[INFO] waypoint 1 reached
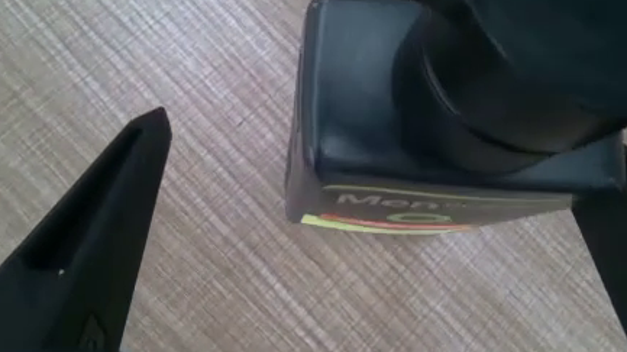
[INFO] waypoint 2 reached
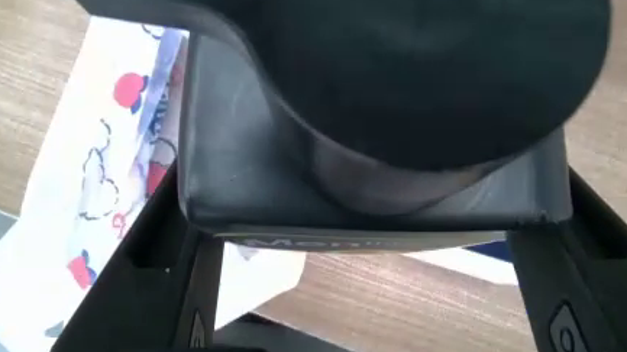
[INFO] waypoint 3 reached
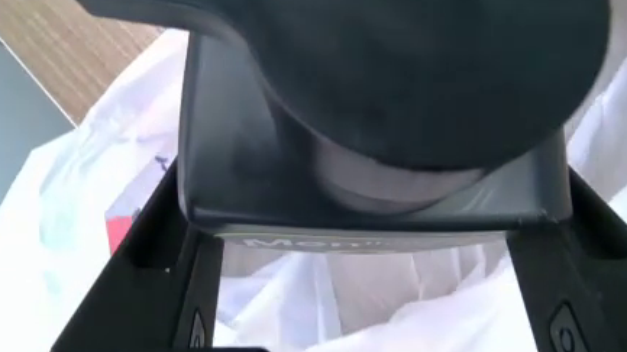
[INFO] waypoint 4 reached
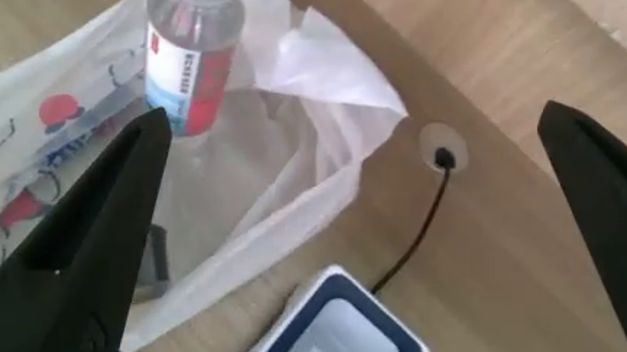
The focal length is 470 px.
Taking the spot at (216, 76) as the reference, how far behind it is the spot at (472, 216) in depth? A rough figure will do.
6 inches.

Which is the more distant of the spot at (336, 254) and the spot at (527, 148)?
The spot at (527, 148).

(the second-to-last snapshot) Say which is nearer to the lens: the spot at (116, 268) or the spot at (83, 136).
The spot at (116, 268).

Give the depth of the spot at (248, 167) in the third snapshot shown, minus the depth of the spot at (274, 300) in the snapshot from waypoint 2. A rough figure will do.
-12 inches.

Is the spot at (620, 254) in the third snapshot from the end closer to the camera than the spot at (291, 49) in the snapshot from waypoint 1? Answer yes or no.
Yes.

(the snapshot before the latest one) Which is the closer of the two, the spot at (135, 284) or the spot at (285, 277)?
The spot at (135, 284).

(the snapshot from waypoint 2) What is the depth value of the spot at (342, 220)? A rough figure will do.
3 inches.

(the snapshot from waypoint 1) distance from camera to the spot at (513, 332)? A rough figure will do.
7 inches.

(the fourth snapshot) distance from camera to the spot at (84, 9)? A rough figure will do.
17 inches.

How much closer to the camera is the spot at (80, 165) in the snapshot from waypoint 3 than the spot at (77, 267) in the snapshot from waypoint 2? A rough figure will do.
6 inches.

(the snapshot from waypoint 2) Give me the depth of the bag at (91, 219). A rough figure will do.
14 inches.

